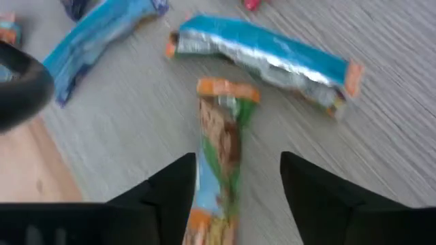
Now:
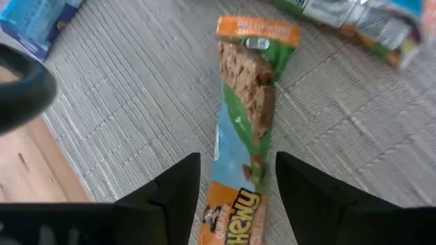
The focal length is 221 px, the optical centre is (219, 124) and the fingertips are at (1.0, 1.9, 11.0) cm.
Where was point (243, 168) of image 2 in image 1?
[216, 198]
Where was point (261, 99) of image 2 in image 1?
[228, 141]
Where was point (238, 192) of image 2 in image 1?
[212, 217]
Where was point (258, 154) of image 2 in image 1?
[227, 185]
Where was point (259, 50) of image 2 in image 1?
[228, 104]
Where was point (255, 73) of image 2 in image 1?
[223, 123]
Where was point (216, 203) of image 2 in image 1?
[195, 227]
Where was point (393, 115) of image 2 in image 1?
[335, 153]
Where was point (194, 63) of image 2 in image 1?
[181, 114]
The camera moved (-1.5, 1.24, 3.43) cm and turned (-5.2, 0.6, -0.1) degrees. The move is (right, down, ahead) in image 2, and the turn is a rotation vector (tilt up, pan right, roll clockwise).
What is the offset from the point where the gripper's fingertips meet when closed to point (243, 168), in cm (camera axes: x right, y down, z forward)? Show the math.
In image 1: (216, 198)
Lens distortion: small
Without the rotation = (216, 198) rotated by (5.2, -0.6, 0.1) degrees = (214, 176)
Disparity in x = 214 - 243 = -29 px
Pixels from centre = 214 - 219 = -5 px
Depth = (focal length * move right - pixels from centre * move ahead) / disparity = (221 * (-1.5) - (-5) * 3.43) / (-29) = (-331.5 - (-17.15)) / (-29) = -314.35 / (-29) = 10.8 cm
Right of the camera = (x - centre x) * depth / focal length = (243 - 219) * 10.8 / 221 = 1.2 cm
Down from the camera = (y - centre y) * depth / focal length = (168 - 124) * 10.8 / 221 = 2.2 cm
From the fingertips = (right, down, depth) - fingertips = (1.2, 2.2, 10.8) - (1.0, 1.9, 11.0) = (0.2, 0.3, -0.2) cm
Would the fingertips close on that exact spot? yes
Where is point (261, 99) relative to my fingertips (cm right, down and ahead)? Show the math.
In image 1: (228, 141)
Lens distortion: small
Without the rotation = (228, 141) rotated by (5.2, -0.6, 0.1) degrees = (226, 121)
Disparity in x = 226 - 261 = -35 px
Pixels from centre = 226 - 219 = 7 px
Depth = (focal length * move right - pixels from centre * move ahead) / disparity = (221 * (-1.5) - 7 * 3.43) / (-35) = (-331.5 - 24.01) / (-35) = -355.51 / (-35) = 10.2 cm
Right of the camera = (x - centre x) * depth / focal length = (261 - 219) * 10.2 / 221 = 1.9 cm
Down from the camera = (y - centre y) * depth / focal length = (99 - 124) * 10.2 / 221 = -1.2 cm
From the fingertips = (right, down, depth) - fingertips = (1.9, -1.2, 10.2) - (1.0, 1.9, 11.0) = (0.9, -3.1, -0.8) cm
Would the fingertips close on that exact spot? no
